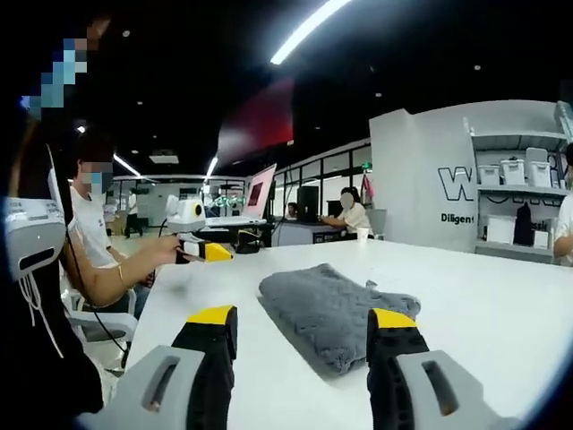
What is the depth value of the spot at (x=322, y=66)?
around 171.6 cm
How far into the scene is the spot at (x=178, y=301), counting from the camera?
around 29.1 cm
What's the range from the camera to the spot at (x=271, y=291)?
around 31.3 cm
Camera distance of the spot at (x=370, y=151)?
around 357.0 cm
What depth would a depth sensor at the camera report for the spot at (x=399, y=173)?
around 245.3 cm
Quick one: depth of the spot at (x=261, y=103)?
around 75.6 cm
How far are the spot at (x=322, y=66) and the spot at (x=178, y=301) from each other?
around 259.2 cm
